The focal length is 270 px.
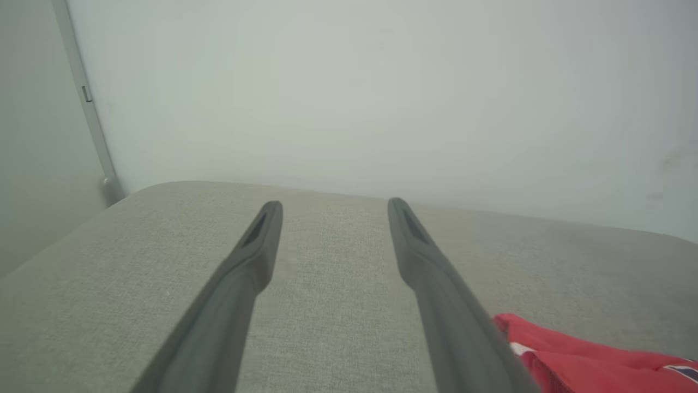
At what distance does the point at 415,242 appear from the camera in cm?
8.0

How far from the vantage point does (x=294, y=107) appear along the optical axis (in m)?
0.606

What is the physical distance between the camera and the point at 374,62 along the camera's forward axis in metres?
0.555

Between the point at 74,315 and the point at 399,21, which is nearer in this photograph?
the point at 74,315

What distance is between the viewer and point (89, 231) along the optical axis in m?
0.338

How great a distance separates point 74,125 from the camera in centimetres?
59.5

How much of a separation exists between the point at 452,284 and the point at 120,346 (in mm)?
275

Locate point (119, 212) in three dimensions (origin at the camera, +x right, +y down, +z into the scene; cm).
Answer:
(-33.8, 3.8, 38.5)

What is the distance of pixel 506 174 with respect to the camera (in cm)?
64.2

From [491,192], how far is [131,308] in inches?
27.91

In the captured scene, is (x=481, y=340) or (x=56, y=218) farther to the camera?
(x=56, y=218)

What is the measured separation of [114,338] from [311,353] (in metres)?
0.165

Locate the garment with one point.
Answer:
(588, 361)

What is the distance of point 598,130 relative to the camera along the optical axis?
0.584 metres

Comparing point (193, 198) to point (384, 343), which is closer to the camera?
point (384, 343)

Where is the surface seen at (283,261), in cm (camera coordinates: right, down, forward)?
(-7.4, 8.7, 30.9)

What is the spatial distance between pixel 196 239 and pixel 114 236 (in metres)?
0.108

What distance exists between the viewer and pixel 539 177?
0.640m
